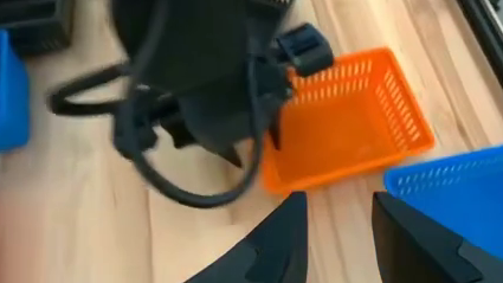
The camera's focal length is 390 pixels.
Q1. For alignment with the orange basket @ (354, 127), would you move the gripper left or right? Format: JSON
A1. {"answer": "right"}

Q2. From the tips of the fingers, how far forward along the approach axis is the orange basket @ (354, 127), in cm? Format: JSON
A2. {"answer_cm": 28.8}

